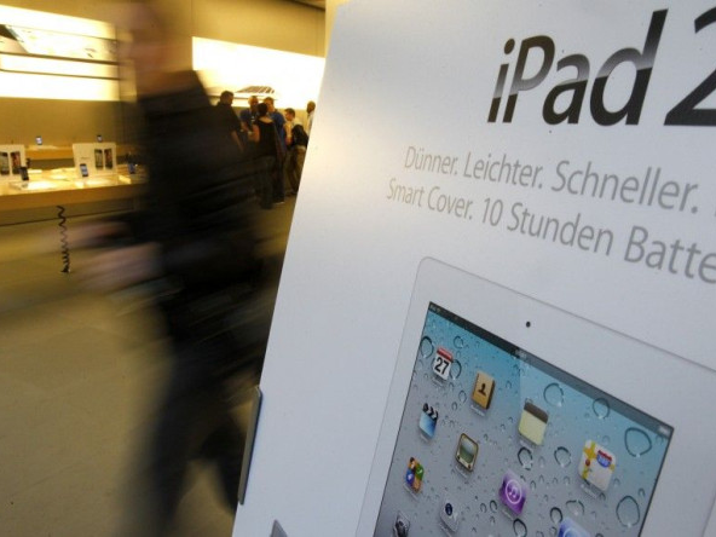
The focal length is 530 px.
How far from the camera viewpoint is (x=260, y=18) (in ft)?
29.5

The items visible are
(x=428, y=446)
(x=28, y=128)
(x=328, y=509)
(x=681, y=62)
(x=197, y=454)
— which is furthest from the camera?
(x=28, y=128)

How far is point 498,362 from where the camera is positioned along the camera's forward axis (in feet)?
1.81

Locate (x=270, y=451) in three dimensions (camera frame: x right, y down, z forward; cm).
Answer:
(-16, 34, 99)

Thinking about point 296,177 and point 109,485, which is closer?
point 109,485

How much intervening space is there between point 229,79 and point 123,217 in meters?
7.94

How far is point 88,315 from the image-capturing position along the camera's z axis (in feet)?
14.6

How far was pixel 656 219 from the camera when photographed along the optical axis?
1.42 feet

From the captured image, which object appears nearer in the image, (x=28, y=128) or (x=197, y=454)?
(x=197, y=454)

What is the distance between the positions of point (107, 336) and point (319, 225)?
370 cm

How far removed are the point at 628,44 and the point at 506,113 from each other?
5.7 inches

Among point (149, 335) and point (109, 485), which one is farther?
point (149, 335)

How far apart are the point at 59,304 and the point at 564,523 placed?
16.3 ft

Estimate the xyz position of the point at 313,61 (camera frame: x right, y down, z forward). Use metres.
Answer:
(-0.83, -3.96, 10.12)

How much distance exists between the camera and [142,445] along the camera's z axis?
2.12 metres

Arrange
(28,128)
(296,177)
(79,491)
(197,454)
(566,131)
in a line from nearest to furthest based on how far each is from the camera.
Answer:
(566,131)
(197,454)
(79,491)
(28,128)
(296,177)

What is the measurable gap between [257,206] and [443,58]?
124 centimetres

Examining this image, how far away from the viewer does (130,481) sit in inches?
96.8

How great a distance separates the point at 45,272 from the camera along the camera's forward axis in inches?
210

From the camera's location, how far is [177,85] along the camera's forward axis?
5.46 feet

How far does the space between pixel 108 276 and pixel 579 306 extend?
1725 mm

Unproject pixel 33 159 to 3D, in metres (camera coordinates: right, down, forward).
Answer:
(-3.98, -1.34, 6.67)

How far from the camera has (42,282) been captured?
5.07m
